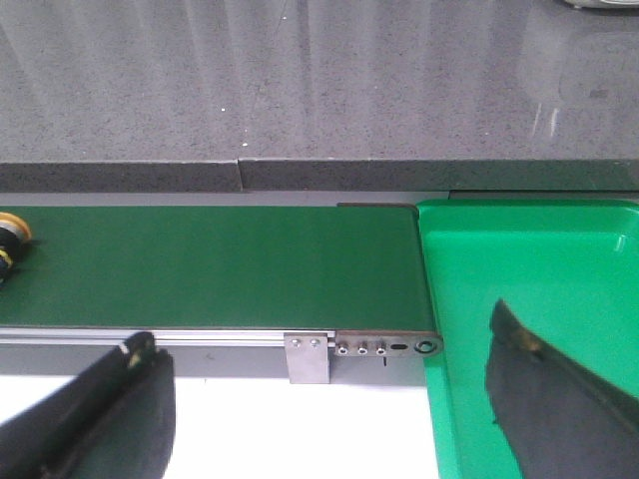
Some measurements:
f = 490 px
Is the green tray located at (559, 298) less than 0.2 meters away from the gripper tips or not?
No.
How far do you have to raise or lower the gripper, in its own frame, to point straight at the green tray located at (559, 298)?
Down 0.160 meters.
